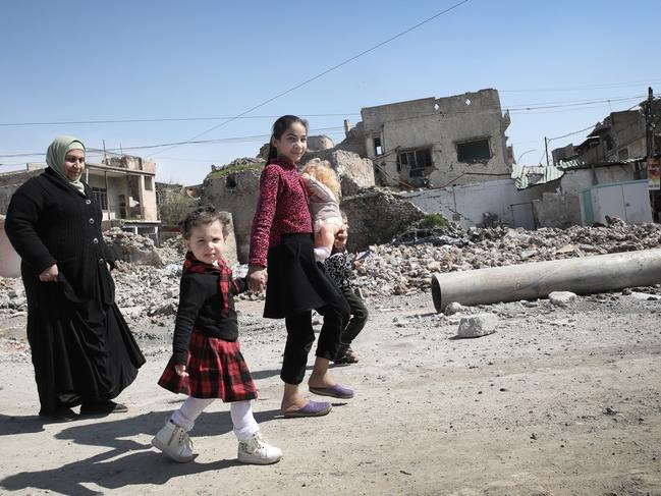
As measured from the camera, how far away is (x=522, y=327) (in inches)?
212

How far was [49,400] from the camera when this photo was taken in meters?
3.74

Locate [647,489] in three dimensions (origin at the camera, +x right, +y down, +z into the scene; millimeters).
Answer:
(1076, 820, 2015)

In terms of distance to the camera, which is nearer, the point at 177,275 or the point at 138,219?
the point at 177,275

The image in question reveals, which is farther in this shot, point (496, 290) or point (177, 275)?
point (177, 275)

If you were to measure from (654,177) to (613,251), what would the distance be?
48.0 feet

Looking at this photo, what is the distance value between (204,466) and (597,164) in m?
26.6

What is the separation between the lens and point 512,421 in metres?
2.87

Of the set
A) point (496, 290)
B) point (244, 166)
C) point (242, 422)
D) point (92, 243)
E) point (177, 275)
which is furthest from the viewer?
point (244, 166)

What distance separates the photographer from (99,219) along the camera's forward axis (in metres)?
4.18

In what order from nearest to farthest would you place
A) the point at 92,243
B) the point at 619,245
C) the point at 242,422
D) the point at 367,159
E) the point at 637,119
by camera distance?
the point at 242,422 → the point at 92,243 → the point at 619,245 → the point at 367,159 → the point at 637,119

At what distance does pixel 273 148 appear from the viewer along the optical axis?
11.3 ft

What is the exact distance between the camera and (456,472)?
7.60 ft

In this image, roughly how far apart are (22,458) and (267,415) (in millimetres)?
1289

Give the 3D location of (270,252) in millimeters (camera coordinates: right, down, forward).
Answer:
(-334, 22, 3293)

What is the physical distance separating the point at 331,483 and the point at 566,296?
15.9 feet

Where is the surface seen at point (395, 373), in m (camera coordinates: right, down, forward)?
(0.46, 0.89, 4.22)

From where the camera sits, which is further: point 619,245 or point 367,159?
point 367,159

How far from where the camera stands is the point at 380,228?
20.6 m

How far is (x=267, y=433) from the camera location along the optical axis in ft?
10.3

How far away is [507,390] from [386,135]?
30615mm

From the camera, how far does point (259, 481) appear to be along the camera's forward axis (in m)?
2.46

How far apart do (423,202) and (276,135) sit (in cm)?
2245
